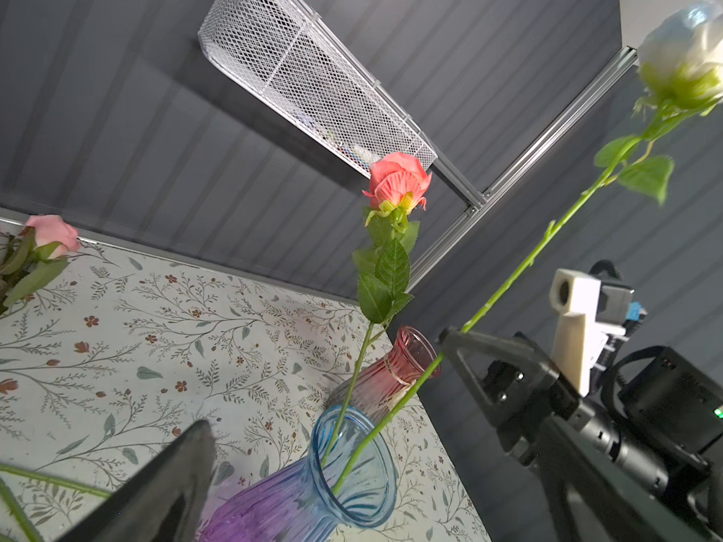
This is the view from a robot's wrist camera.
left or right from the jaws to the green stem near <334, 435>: left
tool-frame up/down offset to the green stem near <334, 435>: down: 0.212 m
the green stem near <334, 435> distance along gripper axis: 0.153 m
